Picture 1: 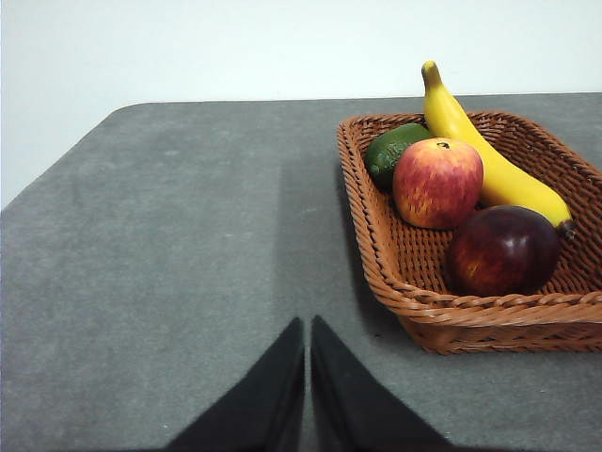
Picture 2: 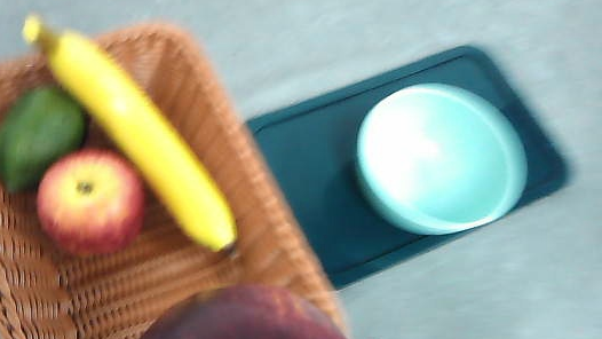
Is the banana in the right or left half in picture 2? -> Left.
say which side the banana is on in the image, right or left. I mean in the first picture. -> Right.
